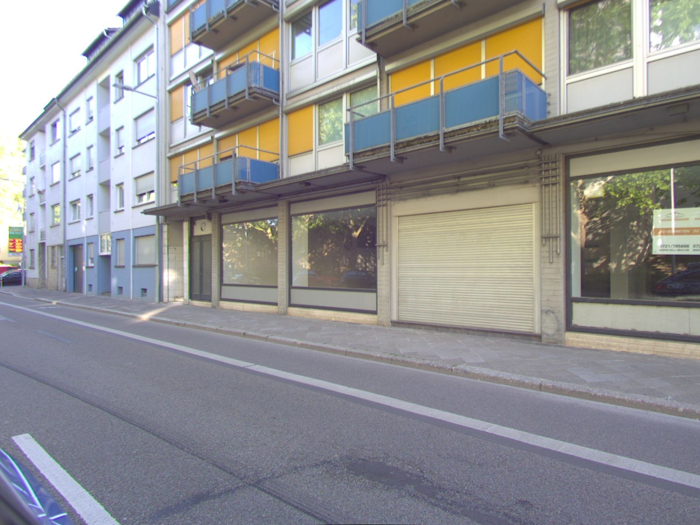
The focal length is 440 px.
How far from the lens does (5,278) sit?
4511cm

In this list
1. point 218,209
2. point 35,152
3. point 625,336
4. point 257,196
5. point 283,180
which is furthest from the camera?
point 35,152

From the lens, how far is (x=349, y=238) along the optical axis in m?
20.9

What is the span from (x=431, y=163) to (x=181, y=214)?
39.8 feet

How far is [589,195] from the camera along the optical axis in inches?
303

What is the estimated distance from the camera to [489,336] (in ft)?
28.4

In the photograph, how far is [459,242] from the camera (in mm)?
9176

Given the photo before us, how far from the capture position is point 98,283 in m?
25.3

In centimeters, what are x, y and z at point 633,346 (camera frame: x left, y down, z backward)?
(-463, 133, -692)

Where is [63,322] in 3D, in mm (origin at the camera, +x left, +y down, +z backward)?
(8932, 1814, -14079)

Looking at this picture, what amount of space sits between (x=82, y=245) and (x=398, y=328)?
24.6 metres

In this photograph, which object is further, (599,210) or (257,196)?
(257,196)

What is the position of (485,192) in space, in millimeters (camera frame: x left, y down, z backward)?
(-2774, -1383, -8780)

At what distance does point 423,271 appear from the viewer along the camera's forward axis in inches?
388

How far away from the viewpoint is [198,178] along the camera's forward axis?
14.1 metres

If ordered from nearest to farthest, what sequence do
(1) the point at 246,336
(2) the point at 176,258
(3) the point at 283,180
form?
1. (1) the point at 246,336
2. (3) the point at 283,180
3. (2) the point at 176,258

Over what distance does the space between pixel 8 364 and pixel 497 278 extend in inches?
341

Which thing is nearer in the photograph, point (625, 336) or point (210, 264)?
point (625, 336)

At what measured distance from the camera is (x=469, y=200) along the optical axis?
900 cm

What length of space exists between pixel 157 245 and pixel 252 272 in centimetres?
492

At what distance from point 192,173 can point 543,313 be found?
37.2ft

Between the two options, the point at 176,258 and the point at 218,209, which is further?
the point at 176,258

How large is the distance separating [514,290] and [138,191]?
1892cm
